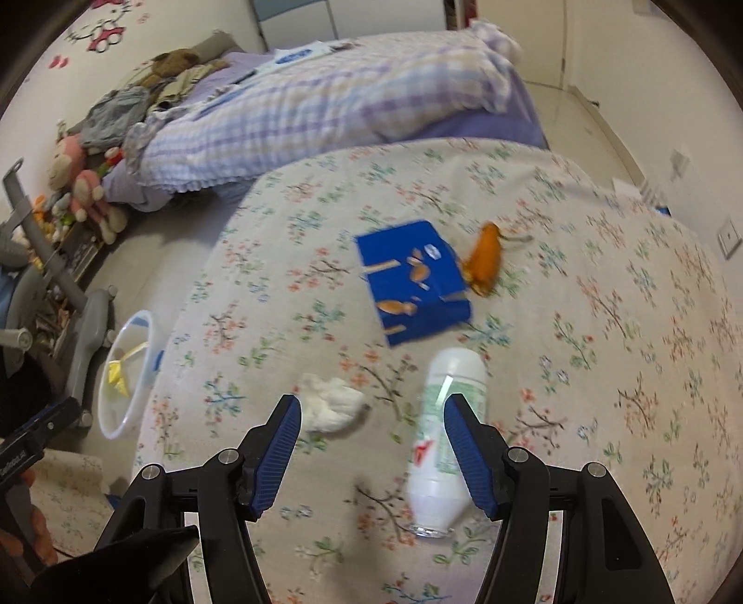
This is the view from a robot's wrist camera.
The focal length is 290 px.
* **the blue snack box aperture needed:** 70 millimeters
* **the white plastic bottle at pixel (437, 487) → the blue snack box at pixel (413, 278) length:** 146 millimeters
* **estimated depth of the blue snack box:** 212 millimeters
